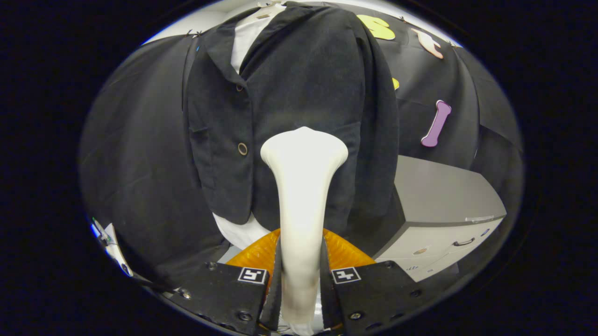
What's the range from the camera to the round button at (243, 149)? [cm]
23.8
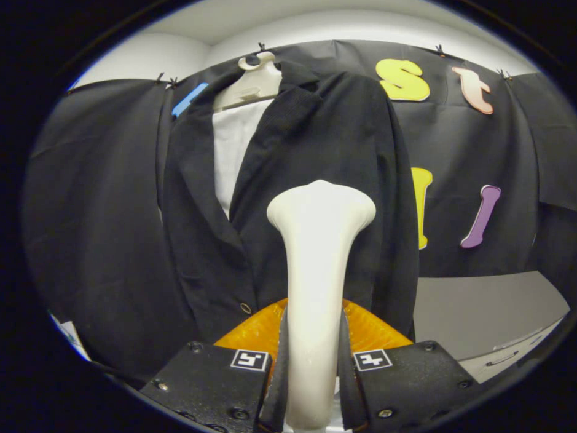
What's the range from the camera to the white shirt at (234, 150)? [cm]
26.9
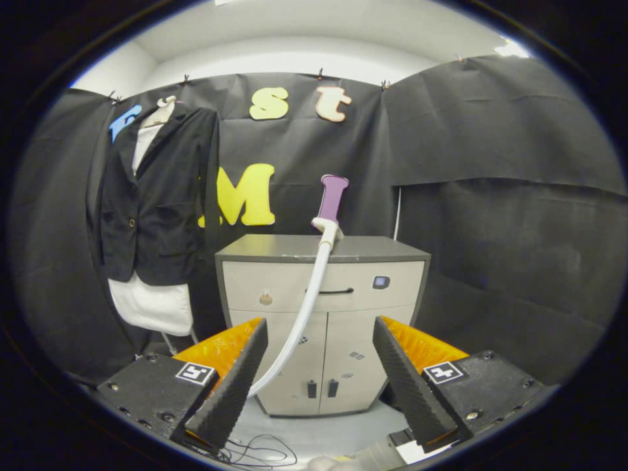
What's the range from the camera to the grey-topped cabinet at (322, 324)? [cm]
50.4
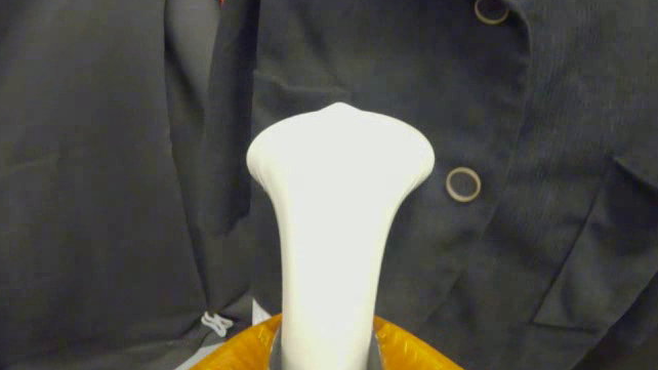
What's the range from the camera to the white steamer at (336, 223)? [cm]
12.7
